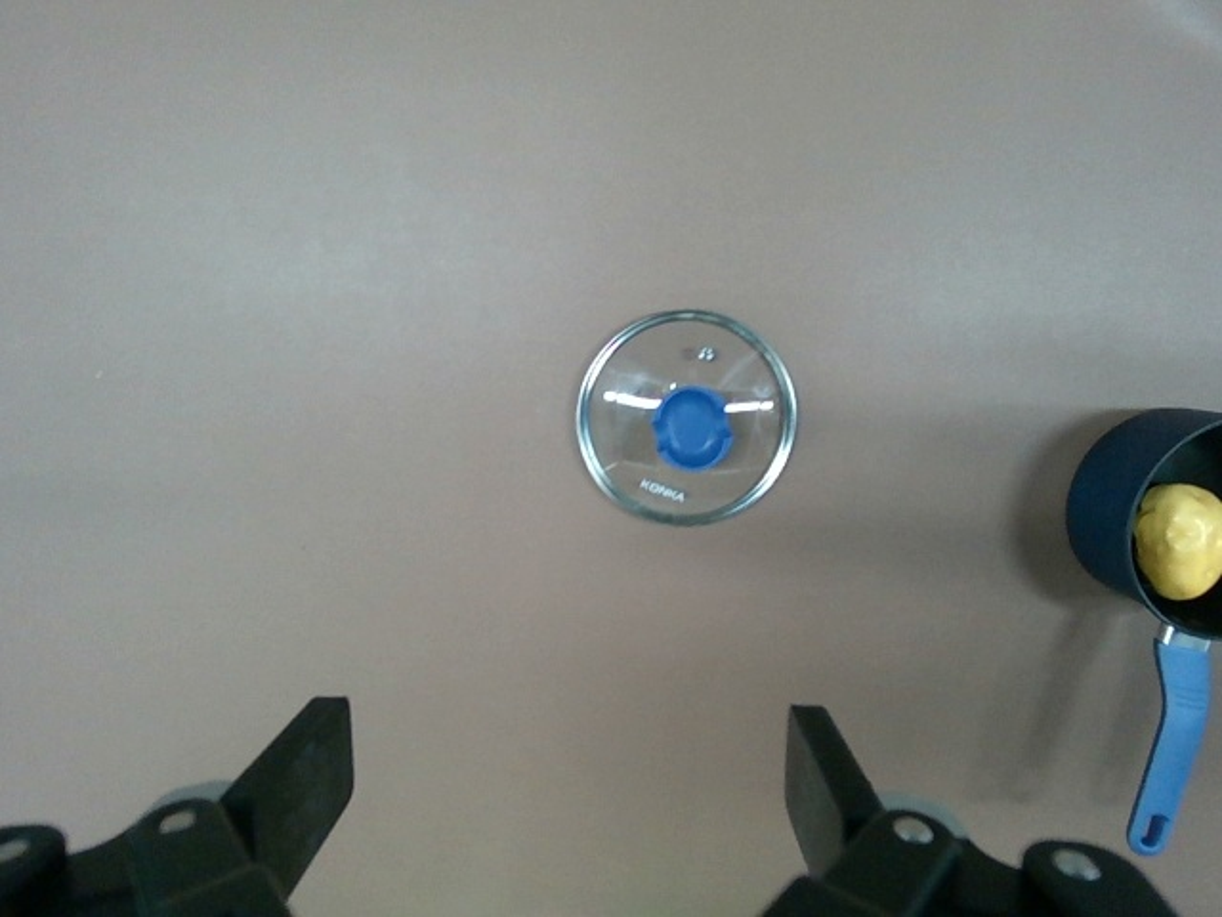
If this photo were printed on thin paper and viewed through the back against a light, would the potato at (1180, 539) appear to the left or right of the lid at (688, 415)?
Answer:
left
If the potato at (1180, 539) is dragged toward the lid at (688, 415), which side of the potato at (1180, 539) leads, right or left?
Answer:
left
